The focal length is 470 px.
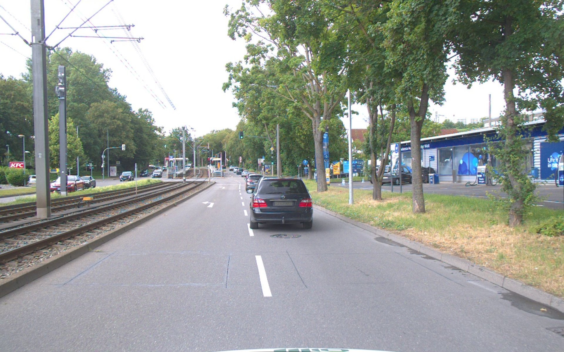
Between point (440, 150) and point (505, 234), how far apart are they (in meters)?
37.3

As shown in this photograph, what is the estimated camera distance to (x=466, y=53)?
1135cm

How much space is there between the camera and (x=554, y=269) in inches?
252

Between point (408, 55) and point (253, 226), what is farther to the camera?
point (253, 226)

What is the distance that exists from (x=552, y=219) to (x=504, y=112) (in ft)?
7.68

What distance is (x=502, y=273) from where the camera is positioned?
6.78 m

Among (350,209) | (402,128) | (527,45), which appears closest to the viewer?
(527,45)

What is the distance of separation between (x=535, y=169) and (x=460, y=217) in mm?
2405

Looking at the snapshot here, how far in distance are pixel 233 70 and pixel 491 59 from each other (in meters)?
24.3

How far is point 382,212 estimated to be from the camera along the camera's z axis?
15340 millimetres

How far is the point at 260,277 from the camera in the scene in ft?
24.0

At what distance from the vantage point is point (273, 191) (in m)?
12.6

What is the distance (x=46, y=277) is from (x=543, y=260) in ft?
24.0

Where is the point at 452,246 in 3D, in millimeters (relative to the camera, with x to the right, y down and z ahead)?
(3146, 1327, 8994)

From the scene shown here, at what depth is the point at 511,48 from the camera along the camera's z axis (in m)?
9.57

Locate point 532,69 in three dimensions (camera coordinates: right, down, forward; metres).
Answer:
(5.93, -2.39, 11.47)

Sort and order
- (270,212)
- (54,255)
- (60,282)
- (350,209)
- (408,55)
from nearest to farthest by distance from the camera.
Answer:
(60,282)
(54,255)
(408,55)
(270,212)
(350,209)

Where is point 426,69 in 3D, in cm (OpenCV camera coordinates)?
(357, -253, 1214)

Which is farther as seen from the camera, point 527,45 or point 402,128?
point 402,128

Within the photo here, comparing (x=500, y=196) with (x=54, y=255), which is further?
(x=500, y=196)

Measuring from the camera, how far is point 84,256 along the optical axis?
8611mm

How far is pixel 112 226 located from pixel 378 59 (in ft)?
29.0

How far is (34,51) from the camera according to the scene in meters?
15.1
